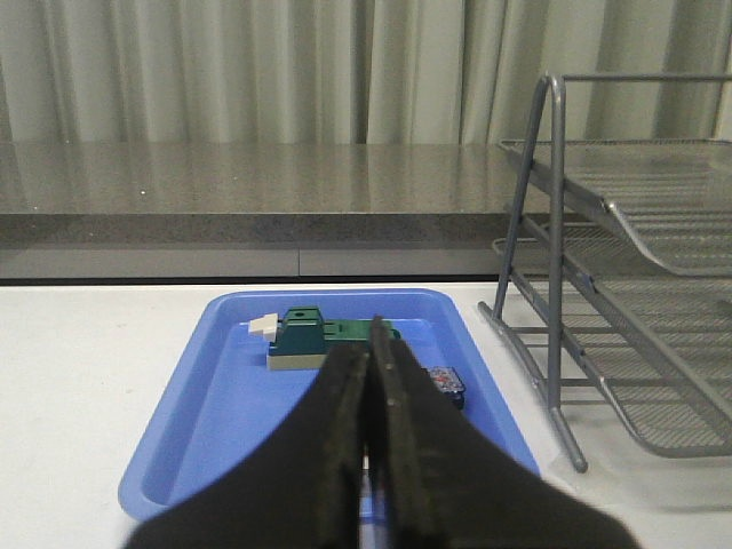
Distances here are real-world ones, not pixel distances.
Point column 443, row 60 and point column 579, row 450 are 1011 millimeters apart.
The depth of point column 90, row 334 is 595 millimeters.
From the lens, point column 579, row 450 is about 411 millimeters away.
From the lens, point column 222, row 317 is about 592 millimeters away.
